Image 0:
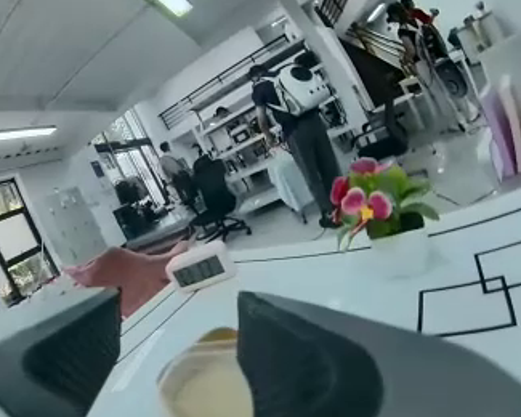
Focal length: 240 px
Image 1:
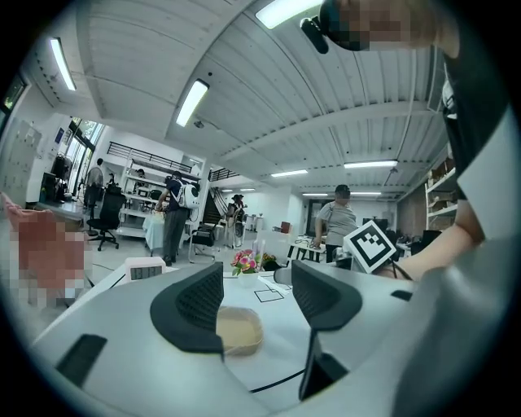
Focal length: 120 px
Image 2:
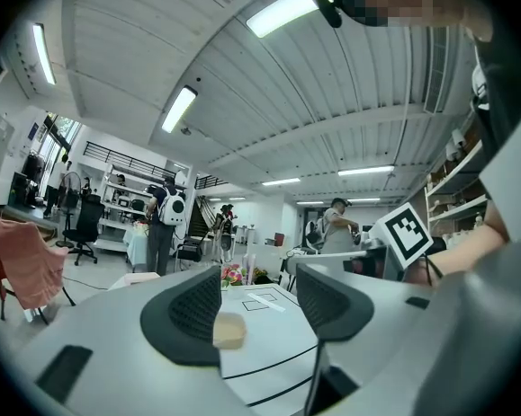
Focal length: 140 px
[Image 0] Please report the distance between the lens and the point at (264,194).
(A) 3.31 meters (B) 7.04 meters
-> A
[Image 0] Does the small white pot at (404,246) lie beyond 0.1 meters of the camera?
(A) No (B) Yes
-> B
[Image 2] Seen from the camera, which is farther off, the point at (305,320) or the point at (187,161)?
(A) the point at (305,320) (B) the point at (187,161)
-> B
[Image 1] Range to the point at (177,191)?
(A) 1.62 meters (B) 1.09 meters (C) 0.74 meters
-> A
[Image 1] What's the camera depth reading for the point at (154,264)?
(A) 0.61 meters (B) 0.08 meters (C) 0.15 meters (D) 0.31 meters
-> D
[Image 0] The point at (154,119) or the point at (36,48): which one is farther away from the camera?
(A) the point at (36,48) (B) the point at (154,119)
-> B
